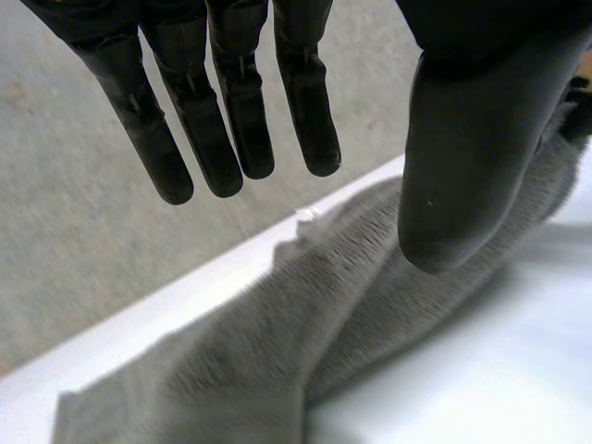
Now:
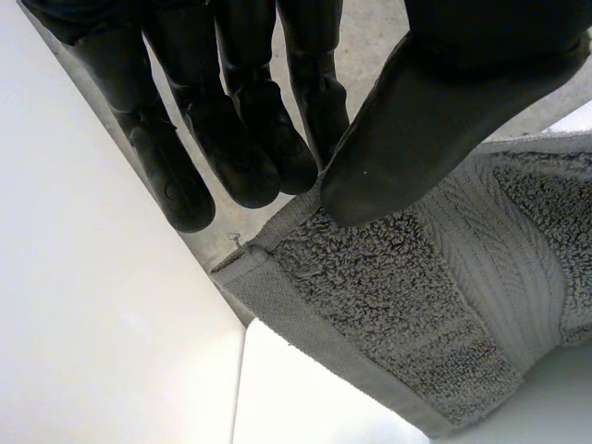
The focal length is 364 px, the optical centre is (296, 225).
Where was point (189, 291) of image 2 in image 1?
out of view
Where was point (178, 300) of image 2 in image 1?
out of view
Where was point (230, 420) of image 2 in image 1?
out of view
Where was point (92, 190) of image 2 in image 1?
out of view
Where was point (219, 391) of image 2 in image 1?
out of view
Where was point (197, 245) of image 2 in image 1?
out of view
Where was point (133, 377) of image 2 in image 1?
out of view
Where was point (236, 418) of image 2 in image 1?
out of view
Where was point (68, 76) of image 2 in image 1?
out of view
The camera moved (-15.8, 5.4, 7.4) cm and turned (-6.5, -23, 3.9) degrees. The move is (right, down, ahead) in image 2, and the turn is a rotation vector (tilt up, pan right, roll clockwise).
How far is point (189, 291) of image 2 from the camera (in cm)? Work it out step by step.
In image 1: out of view, so can't triangulate
Depth ~ 54.2 cm
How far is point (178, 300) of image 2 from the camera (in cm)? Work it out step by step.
In image 1: out of view, so can't triangulate
Depth ~ 48.6 cm
